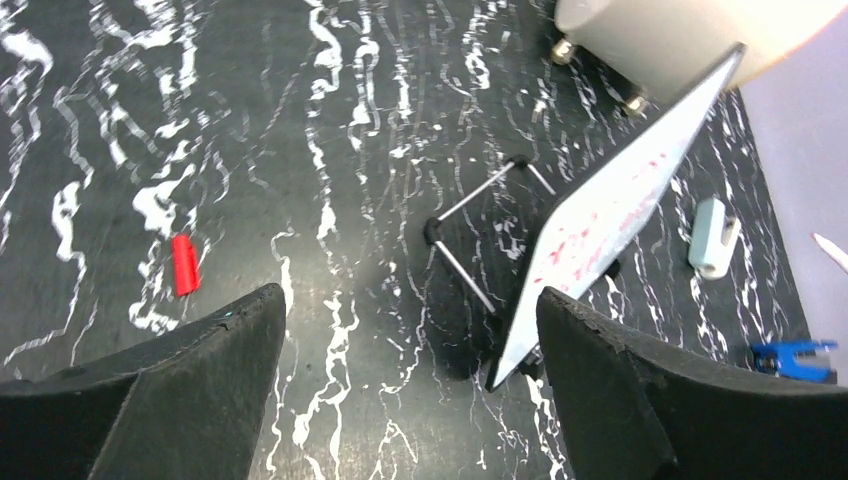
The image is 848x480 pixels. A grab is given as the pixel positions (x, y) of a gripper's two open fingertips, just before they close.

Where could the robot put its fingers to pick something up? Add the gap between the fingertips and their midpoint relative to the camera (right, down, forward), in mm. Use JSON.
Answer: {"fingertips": [[181, 216], [187, 318]], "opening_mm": 75, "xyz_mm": [-166, 16, 307]}

